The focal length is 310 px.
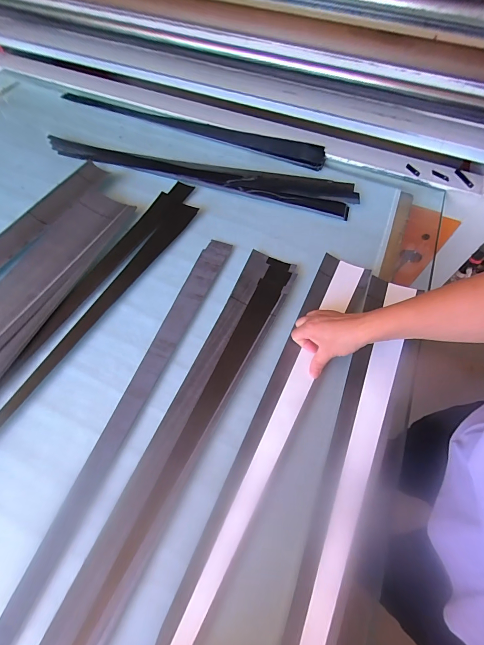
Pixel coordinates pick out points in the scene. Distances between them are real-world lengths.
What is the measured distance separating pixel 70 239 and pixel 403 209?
806 millimetres

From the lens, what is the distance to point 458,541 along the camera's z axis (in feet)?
1.110

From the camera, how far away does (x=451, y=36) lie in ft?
3.391

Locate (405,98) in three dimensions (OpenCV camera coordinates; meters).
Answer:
(0.348, -0.476, 0.665)

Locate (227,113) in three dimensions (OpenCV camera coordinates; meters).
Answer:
(-0.043, -0.598, 0.899)

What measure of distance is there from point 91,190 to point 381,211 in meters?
0.679

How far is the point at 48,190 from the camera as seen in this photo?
753mm

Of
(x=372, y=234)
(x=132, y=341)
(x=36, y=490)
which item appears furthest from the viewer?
(x=372, y=234)

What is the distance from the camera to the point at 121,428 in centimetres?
47.4

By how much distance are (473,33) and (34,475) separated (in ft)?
5.550

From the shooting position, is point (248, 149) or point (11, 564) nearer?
point (11, 564)

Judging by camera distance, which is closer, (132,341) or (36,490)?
(36,490)

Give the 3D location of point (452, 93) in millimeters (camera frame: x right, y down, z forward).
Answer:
(439, -479, 655)

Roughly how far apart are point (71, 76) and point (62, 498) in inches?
51.53

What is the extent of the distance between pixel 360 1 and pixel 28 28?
113.4 cm

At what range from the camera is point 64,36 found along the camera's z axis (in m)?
0.895

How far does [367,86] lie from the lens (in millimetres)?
674

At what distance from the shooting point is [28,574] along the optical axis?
1.261ft

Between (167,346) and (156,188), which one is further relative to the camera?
(156,188)

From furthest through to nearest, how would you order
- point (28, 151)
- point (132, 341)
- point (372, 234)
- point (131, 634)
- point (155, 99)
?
point (155, 99) > point (28, 151) > point (372, 234) > point (132, 341) > point (131, 634)

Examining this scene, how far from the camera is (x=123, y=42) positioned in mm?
838

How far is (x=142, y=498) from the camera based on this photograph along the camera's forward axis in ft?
1.381

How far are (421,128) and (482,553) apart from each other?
78.5 cm
